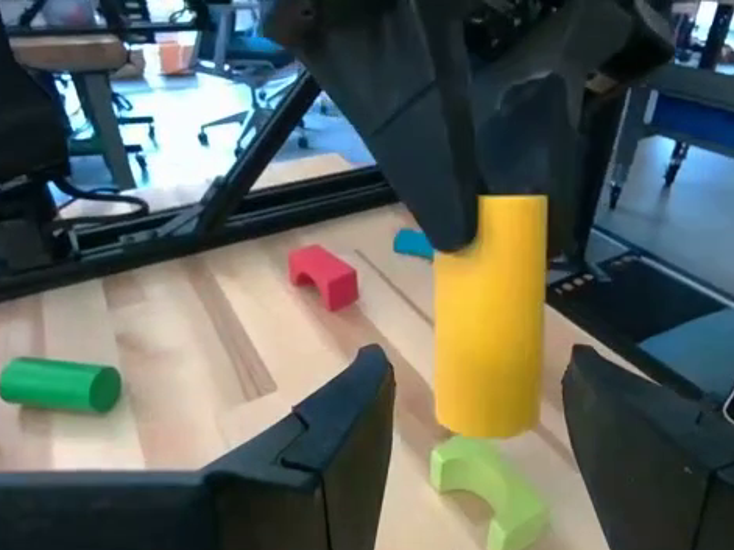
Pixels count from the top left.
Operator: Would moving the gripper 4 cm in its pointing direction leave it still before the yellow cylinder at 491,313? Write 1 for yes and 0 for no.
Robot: 0
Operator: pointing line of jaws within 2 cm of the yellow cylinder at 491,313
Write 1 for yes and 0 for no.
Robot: 1
